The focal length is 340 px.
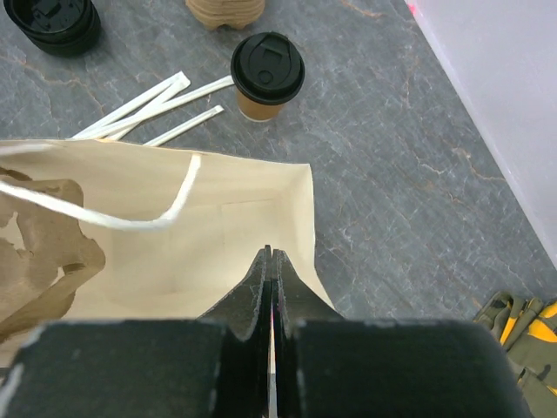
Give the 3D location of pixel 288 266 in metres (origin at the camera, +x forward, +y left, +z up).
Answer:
(0.118, -0.004, -0.020)

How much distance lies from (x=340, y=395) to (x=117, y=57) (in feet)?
1.763

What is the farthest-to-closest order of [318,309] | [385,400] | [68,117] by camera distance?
1. [68,117]
2. [318,309]
3. [385,400]

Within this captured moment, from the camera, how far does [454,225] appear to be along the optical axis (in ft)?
1.735

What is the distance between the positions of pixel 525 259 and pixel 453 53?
358 millimetres

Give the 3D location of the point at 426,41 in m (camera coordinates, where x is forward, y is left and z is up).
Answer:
(0.574, -0.254, 0.287)

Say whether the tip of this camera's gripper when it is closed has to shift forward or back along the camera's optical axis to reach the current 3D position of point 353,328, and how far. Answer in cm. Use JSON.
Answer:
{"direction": "back", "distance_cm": 11.6}

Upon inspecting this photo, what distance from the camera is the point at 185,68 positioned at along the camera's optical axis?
480 millimetres

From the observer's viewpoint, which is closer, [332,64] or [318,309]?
[318,309]

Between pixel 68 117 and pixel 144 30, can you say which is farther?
pixel 144 30

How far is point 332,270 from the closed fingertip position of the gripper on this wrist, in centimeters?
34.4

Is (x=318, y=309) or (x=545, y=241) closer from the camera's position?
(x=318, y=309)

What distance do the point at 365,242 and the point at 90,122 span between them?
1.345 feet

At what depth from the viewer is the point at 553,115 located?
0.470 meters

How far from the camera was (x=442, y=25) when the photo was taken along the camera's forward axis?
0.555 meters

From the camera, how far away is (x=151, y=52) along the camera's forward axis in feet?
1.555

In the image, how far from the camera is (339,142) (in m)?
0.511

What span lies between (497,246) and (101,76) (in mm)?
641

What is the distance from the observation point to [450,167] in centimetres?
54.3

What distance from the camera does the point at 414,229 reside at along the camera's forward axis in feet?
1.684

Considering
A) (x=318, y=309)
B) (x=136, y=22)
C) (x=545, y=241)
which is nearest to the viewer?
(x=318, y=309)

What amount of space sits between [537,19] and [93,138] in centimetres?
59.2

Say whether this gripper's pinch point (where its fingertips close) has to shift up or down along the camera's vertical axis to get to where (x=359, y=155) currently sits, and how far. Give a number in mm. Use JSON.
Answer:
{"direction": "up", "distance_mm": 103}

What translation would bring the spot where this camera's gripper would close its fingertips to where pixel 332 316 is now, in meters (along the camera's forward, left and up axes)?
(-0.070, -0.015, -0.004)

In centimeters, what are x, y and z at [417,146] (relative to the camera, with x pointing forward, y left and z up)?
(53.7, -22.2, 10.0)

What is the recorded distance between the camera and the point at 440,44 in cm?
57.2

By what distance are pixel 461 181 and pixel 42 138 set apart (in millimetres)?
611
